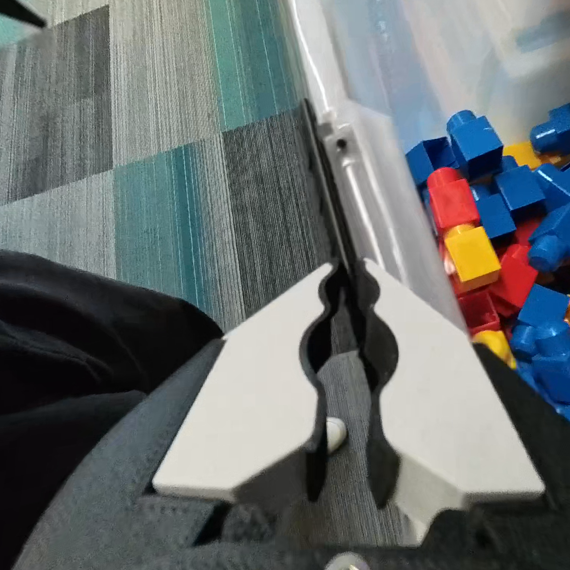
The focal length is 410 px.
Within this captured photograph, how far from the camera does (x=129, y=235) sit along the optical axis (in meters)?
1.607

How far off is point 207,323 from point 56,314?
0.407m

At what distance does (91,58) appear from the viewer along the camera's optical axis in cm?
199.9

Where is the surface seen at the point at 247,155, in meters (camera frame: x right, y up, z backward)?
(-0.114, 0.464, -1.533)

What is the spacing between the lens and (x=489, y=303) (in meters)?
0.307

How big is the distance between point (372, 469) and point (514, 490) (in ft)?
0.086

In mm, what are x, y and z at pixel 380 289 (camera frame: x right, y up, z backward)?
(28, -2, -112)

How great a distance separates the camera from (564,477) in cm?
5.8

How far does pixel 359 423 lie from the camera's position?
1.103 metres

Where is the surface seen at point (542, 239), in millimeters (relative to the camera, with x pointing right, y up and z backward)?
(214, 37, -304)

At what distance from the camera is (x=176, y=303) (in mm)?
803

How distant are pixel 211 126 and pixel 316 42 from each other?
152.9 cm

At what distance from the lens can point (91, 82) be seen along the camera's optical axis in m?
1.947

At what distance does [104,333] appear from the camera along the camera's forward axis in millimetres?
563

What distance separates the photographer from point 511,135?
36.4cm
